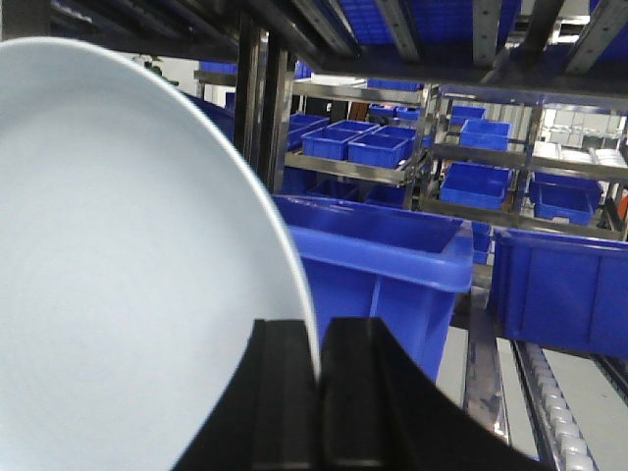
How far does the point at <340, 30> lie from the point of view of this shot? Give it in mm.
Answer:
923 mm
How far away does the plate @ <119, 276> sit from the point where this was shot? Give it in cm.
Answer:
16.1 cm
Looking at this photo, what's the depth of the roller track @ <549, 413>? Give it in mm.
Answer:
547 mm
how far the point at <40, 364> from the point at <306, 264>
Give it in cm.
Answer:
18.8 cm
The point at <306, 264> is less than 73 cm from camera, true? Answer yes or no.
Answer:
yes
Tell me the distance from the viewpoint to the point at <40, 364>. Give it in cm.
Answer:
17.0 cm
